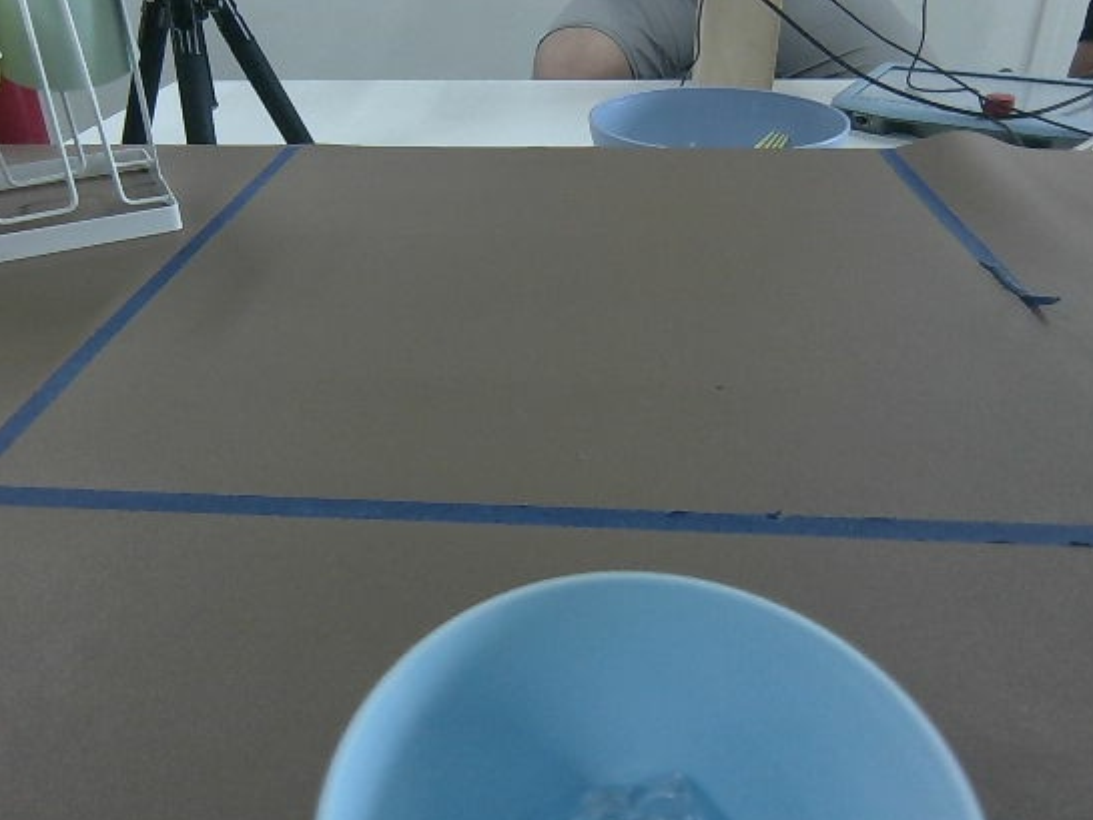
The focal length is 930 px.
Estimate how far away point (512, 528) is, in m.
0.288
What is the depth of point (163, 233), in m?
0.509
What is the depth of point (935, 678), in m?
0.233
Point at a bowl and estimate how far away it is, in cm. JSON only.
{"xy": [572, 686], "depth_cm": 14.5}
